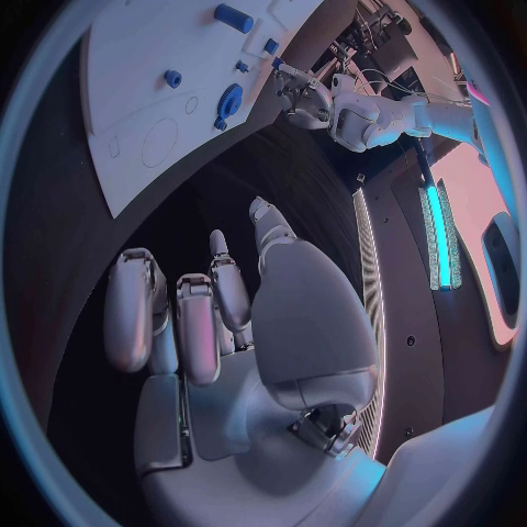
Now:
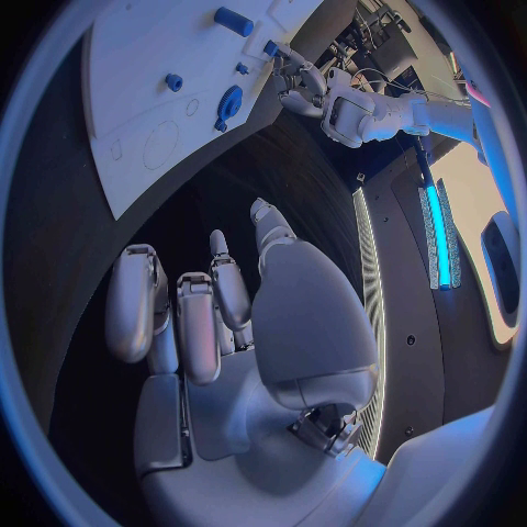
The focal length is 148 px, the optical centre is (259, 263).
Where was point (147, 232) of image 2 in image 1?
[146, 230]
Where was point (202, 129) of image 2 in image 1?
[201, 127]
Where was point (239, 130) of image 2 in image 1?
[239, 128]
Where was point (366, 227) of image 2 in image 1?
[366, 228]
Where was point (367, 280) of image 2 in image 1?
[367, 282]
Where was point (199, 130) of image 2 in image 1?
[198, 128]
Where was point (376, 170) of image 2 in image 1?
[376, 171]
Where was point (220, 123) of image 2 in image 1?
[219, 121]
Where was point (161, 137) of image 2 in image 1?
[160, 135]
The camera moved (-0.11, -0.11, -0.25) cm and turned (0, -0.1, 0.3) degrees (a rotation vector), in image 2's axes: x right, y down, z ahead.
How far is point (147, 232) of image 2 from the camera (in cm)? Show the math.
Same point in image 1: (146, 230)
Lens distortion: too large to triangulate
Estimated depth ≈ 24.6 cm
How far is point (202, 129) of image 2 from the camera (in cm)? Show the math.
Same point in image 1: (201, 127)
Lens distortion: too large to triangulate
Estimated depth ≈ 21.6 cm
